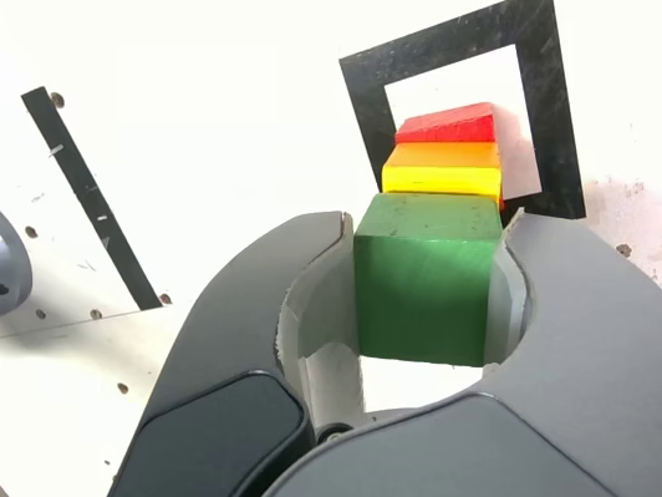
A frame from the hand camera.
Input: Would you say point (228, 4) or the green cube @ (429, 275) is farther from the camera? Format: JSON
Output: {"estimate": "point (228, 4)"}
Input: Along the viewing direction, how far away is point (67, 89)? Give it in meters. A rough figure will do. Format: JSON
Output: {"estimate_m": 0.29}
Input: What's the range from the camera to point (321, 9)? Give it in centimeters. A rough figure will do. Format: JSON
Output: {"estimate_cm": 23}
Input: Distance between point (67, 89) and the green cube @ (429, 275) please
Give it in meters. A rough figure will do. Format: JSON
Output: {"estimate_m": 0.26}
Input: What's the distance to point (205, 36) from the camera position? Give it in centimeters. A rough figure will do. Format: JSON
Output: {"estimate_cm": 25}
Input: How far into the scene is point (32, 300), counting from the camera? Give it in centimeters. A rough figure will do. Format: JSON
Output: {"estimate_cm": 37}
